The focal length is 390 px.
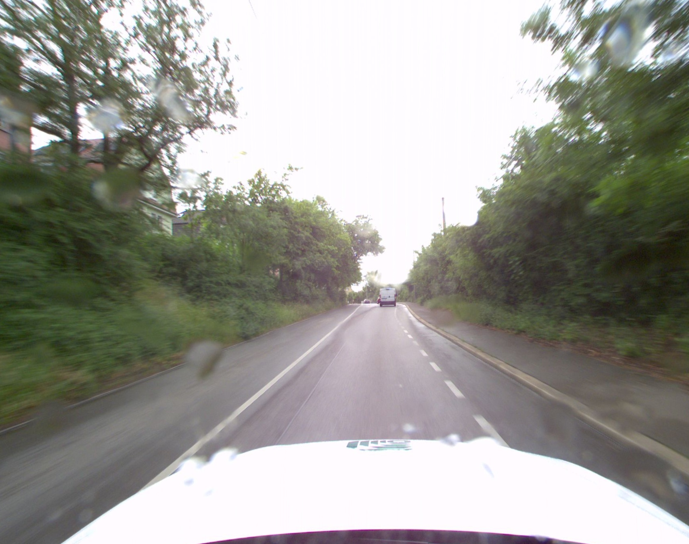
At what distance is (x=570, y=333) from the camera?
8.77 meters

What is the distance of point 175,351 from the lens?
36.1 feet

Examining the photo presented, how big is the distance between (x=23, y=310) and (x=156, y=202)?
209 inches

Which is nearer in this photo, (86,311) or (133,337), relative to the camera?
(86,311)

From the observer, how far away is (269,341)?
1511 centimetres

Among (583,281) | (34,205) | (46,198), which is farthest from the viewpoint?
(46,198)

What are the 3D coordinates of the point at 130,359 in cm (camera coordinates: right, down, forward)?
(-489, 202, 938)

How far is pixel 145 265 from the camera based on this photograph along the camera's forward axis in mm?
11201

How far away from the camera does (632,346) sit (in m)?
6.59

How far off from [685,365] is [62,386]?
992 centimetres

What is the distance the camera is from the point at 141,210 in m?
13.2

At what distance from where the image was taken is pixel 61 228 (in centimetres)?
979

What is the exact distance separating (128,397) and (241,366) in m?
2.58

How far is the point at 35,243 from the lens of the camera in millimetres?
10520

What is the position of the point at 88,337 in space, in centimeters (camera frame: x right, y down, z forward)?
(-531, 137, 859)

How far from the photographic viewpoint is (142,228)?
444 inches

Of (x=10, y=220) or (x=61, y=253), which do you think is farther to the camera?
(x=61, y=253)

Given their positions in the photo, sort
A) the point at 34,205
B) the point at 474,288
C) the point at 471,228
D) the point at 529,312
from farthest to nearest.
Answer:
the point at 474,288
the point at 471,228
the point at 529,312
the point at 34,205

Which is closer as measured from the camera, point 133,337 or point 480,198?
point 133,337

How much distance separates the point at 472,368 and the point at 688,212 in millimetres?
4830

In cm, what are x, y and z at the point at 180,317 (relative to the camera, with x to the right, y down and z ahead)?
(-566, 160, 1416)

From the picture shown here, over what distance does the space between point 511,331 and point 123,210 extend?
1167 centimetres

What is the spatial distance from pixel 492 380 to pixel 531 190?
518cm
